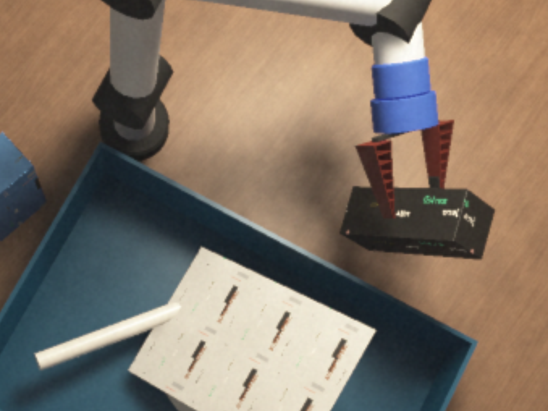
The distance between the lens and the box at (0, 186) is 4.3 ft.
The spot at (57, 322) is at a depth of 4.7 ft.
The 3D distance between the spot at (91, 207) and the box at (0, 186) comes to 0.7 ft.
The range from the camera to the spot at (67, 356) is 4.4 ft.
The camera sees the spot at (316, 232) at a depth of 5.0 ft.
